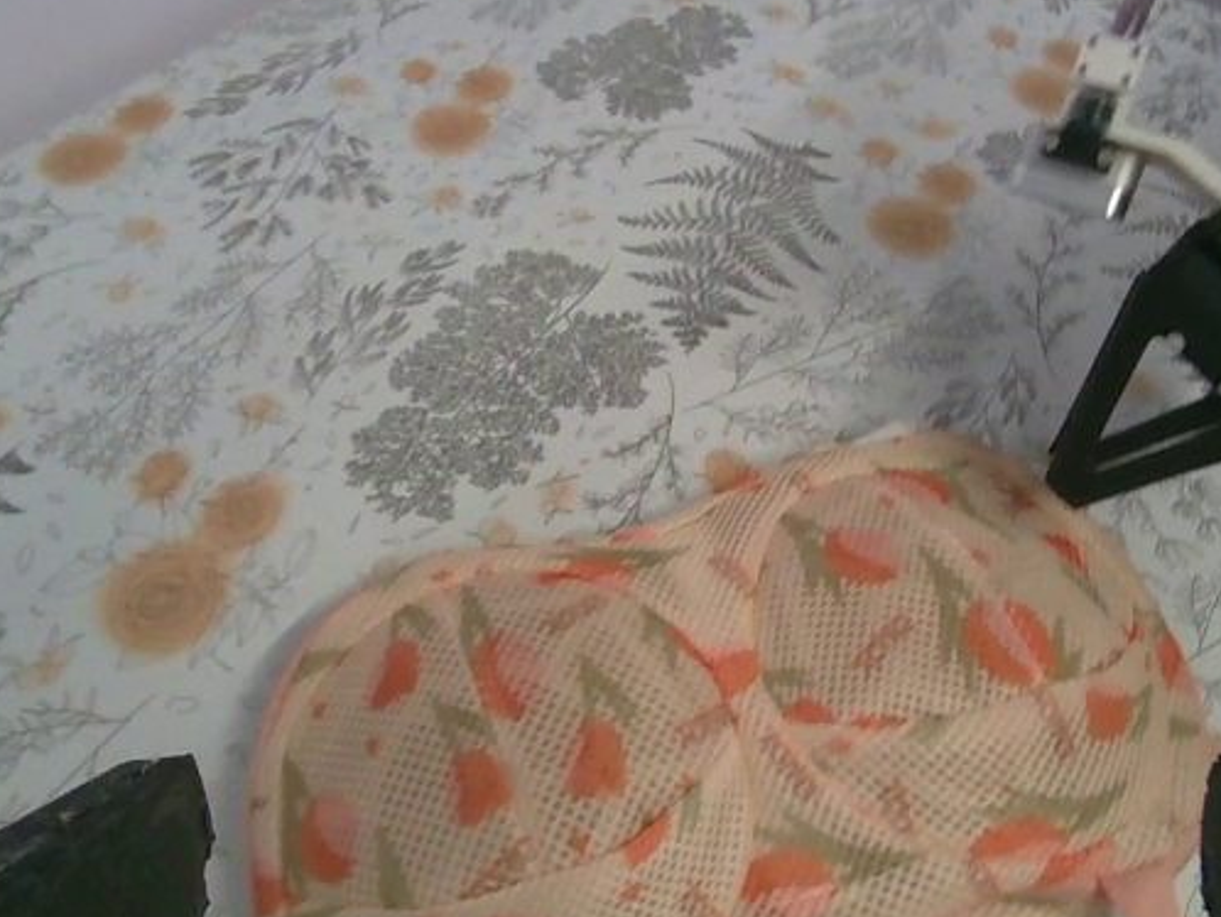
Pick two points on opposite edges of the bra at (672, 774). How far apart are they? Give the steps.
Physical size: about 29.9 cm
Endpoints: (254, 888), (1172, 640)
Size in the image = sqrt((1172 - 254)^2 + (888 - 640)^2) = 951 px
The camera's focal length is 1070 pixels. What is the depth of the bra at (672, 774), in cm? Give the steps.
Distance from the camera = focal length * physical size / size in the image = 1070 * 29.9 / 951 = 33.6 cm
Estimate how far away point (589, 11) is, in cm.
61.7
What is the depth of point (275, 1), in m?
0.614
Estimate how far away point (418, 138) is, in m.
0.541
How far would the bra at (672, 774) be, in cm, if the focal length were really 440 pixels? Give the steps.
Distance from the camera = focal length * physical size / size in the image = 440 * 29.9 / 951 = 13.8 cm
